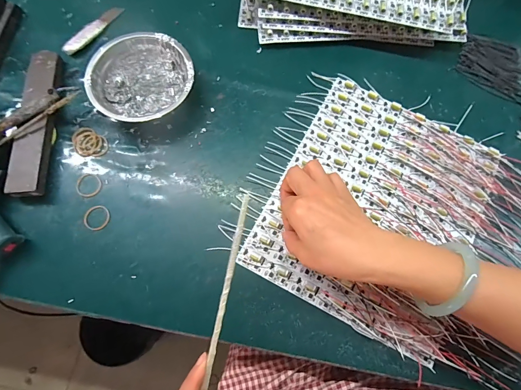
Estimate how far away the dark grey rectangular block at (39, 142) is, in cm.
37.2
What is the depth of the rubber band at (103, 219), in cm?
35.1
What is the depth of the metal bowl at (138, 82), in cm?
38.3
